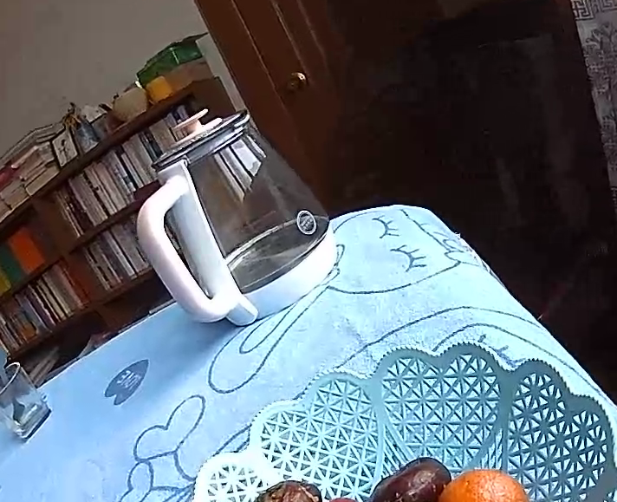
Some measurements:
Q1. In this picture, how far from the camera is the spot at (607, 249)? A rough figure will do.
A1. Approximately 104cm

Q2. Tell me the distance from the camera to the spot at (420, 131). A rough figure will do.
A2. Approximately 190cm

Q3. What's the distance to the spot at (69, 327) from the camera position? A rough figure will do.
A3. Approximately 228cm

Q4. What's the depth to the spot at (82, 179)? A rough figure will do.
A4. Approximately 197cm

